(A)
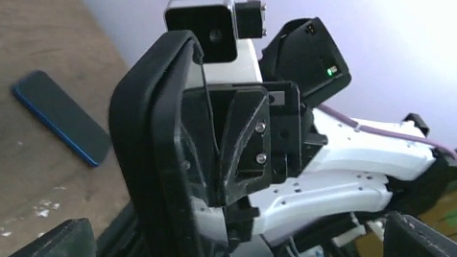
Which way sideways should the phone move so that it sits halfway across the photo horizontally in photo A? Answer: Right
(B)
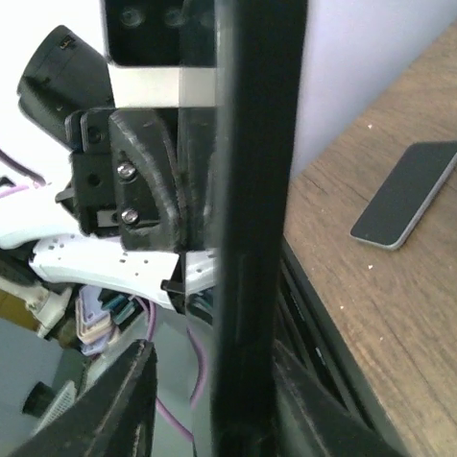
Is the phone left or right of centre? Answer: Right
